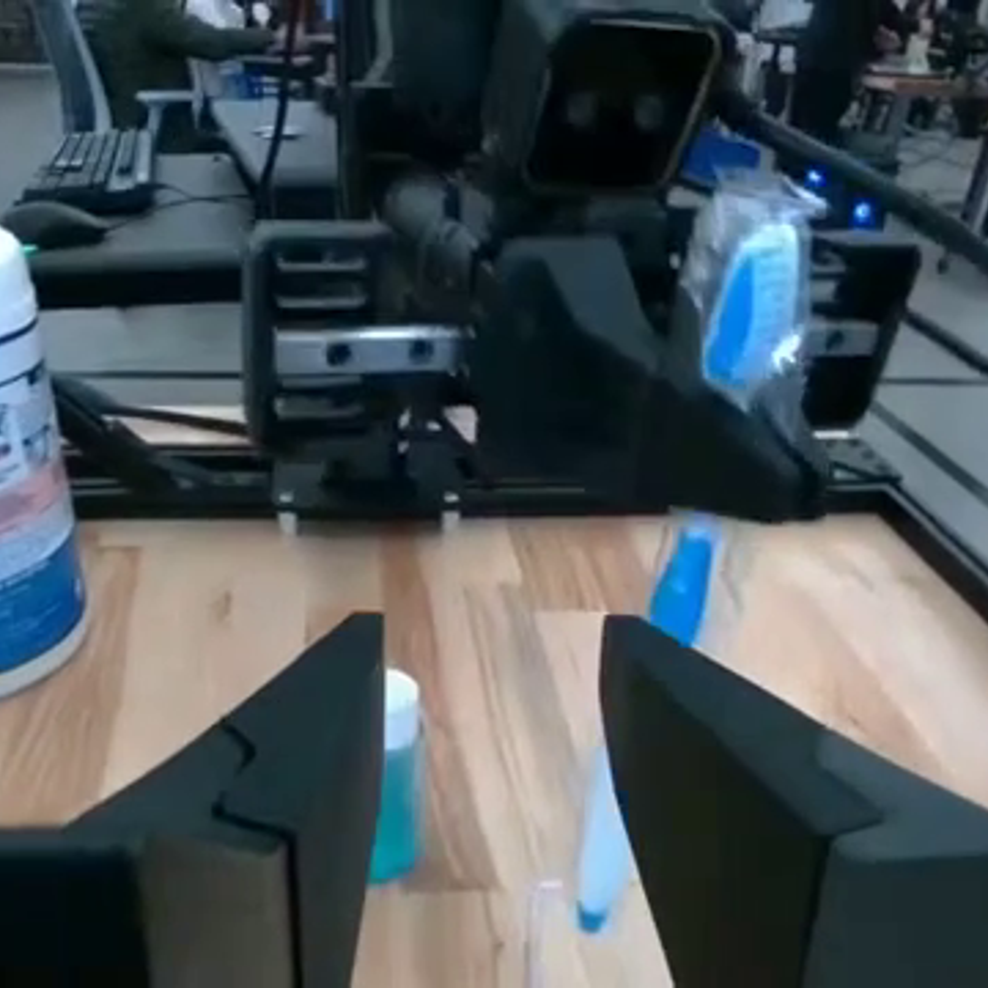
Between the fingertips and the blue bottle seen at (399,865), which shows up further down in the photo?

the blue bottle seen at (399,865)

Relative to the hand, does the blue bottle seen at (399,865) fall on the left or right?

left

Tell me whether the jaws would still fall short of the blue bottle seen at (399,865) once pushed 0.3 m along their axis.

no

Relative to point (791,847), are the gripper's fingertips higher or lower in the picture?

higher

